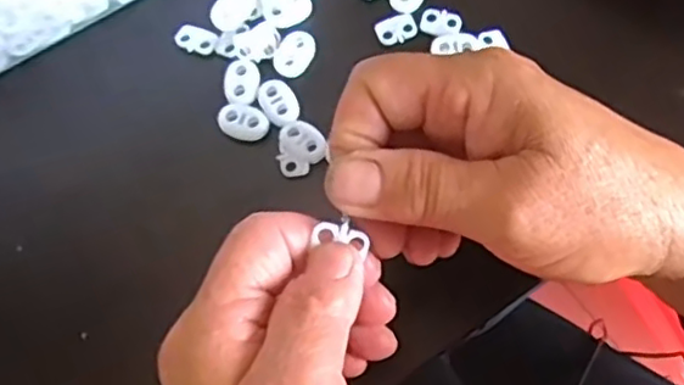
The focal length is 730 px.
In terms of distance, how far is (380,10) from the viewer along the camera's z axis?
349 mm

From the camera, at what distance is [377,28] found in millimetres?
347

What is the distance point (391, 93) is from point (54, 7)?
0.190 m

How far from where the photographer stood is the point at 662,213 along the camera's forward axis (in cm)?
20.9

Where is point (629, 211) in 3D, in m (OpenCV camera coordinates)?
(0.085, 0.005, 0.207)

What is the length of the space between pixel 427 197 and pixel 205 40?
0.178 m

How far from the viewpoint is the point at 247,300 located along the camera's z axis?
0.710ft

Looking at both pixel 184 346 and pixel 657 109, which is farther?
pixel 657 109

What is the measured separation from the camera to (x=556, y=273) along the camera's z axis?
0.706 feet

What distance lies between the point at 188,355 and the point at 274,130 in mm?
147

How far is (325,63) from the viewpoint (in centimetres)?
34.4

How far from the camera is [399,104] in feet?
0.752

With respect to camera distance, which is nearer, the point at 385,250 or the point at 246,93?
the point at 385,250

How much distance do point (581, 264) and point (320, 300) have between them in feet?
0.257

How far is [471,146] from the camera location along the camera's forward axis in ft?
0.737

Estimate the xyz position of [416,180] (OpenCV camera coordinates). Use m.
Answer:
(0.023, -0.003, 0.220)

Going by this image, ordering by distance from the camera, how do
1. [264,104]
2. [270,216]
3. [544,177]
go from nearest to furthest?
[544,177], [270,216], [264,104]

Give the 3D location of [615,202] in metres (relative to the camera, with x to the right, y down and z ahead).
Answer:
(0.080, 0.003, 0.206)

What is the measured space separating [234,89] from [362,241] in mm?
135

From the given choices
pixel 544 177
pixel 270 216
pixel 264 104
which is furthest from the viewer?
pixel 264 104

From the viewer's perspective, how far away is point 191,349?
20.7cm

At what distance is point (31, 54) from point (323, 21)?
0.133m
